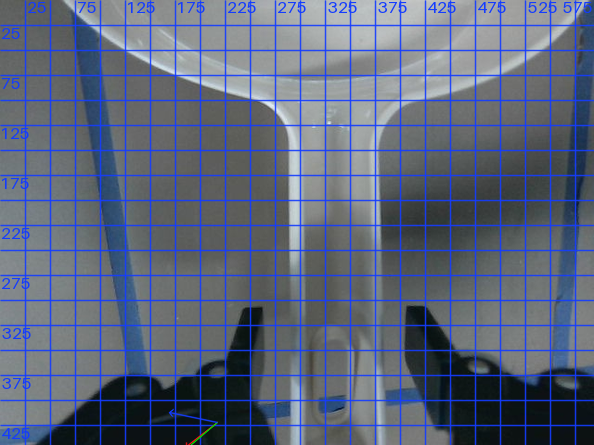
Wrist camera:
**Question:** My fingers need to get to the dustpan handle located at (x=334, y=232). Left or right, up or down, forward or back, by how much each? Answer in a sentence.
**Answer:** Relative to the gripper's fingertips, the dustpan handle located at (x=334, y=232) is positioned 0.0 cm left, 3.3 cm up and 1.2 cm forward.

